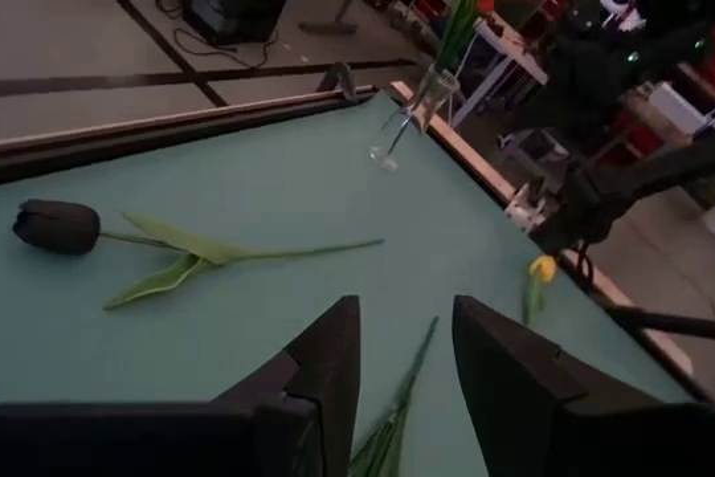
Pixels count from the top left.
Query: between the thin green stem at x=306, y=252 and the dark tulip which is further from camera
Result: the thin green stem
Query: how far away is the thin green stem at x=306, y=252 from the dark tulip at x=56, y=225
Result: roughly 20.2 centimeters
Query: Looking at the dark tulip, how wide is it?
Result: roughly 3.2 centimeters
